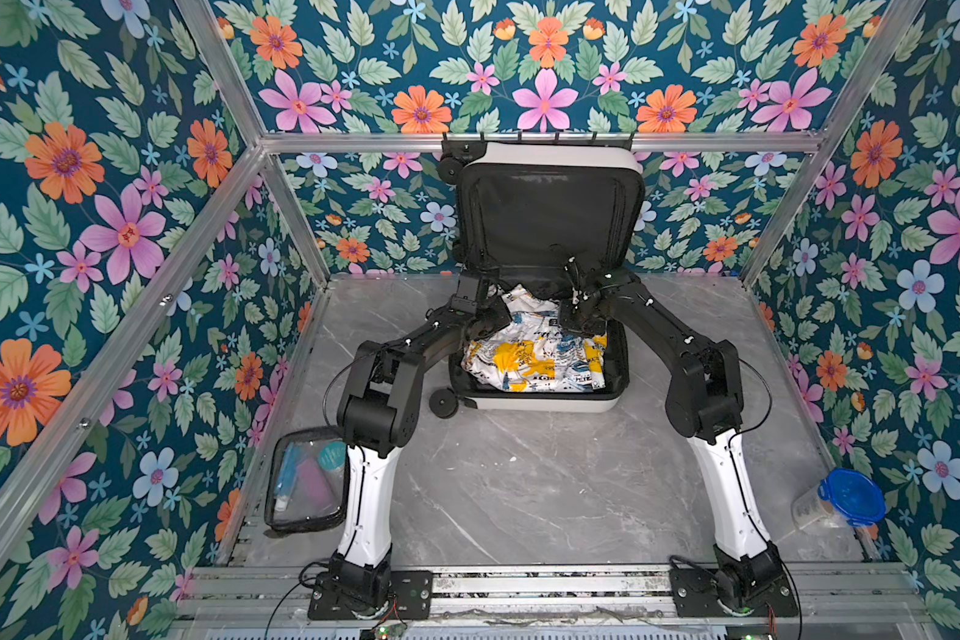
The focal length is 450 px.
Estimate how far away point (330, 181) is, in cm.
102.9
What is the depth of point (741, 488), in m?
0.640
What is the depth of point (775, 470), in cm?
89.2
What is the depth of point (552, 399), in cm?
92.8
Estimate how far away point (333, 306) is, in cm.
117.5
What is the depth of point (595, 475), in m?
0.889
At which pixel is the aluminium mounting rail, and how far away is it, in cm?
(211, 599), 76.3 cm
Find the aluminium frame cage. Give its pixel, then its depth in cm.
(96, 381), 56.8 cm
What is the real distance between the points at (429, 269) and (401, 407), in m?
0.710
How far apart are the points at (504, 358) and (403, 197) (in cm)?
46.4
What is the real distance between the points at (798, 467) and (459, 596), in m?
0.704
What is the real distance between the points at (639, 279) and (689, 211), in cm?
45.6
